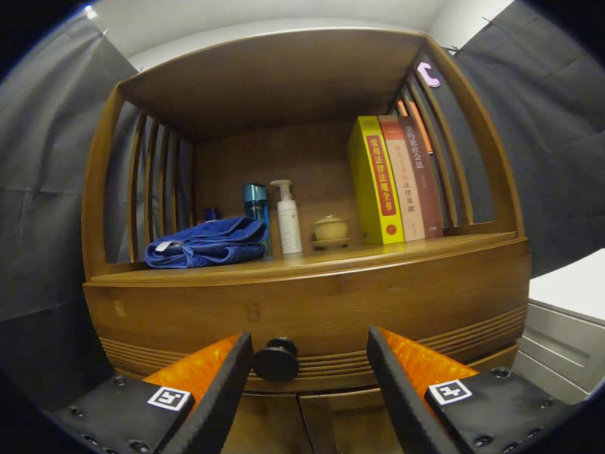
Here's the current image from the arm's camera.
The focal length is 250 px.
**Question:** What's the z-distance of the countertop at (x=302, y=264) from the camera in millimetres?
**Answer:** 234 mm.

**Question:** The wooden cabinet at (x=302, y=310) is how far from the small pale lidded pot at (x=330, y=230) in millimetres?
**Answer:** 309 mm.

**Question:** Please identify which of the wooden cabinet at (x=302, y=310) and the blue bottle at (x=255, y=208) is nearest the camera.
**Answer:** The wooden cabinet.

**Question:** If I'm looking through this camera, how far away is the white pump bottle at (x=288, y=216) in millimetres?
**Answer:** 552 mm.

**Question:** If I'm looking through this camera, how far away is the spot at (x=200, y=147) in millimetres?
**Answer:** 647 mm.

**Question:** Give me the depth of the folded blue towel at (x=208, y=242). Answer in millimetres.
**Answer:** 341 mm.

**Question:** How far off is the countertop at (x=302, y=264) from the folded blue towel at (x=208, y=242) in millimetres?
**Answer:** 174 mm.

